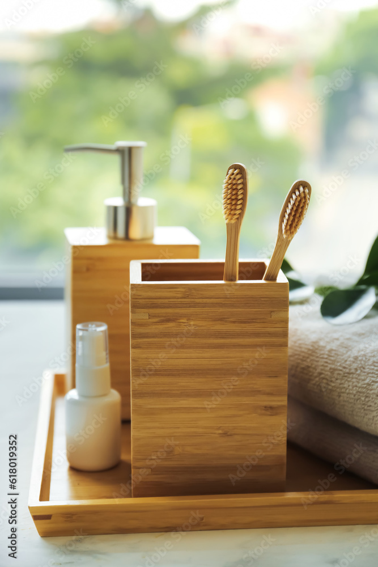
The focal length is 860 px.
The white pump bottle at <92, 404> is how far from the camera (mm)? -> 445 millimetres
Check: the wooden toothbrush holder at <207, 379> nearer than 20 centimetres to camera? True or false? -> False
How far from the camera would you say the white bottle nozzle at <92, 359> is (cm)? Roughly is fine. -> 44 centimetres
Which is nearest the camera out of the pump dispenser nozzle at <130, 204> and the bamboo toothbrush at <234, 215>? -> The bamboo toothbrush
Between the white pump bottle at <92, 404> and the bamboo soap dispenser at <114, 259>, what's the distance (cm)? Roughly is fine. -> 10 centimetres
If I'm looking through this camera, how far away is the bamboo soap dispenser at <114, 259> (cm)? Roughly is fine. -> 50 centimetres
